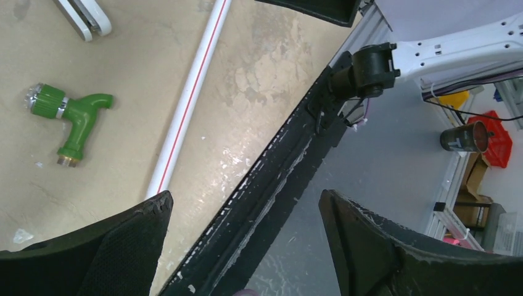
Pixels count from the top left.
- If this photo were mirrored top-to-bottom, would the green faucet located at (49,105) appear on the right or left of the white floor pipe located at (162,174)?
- Left
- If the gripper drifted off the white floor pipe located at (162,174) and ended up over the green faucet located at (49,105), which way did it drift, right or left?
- Left
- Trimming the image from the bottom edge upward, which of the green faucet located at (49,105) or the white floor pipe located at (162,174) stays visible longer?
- The green faucet
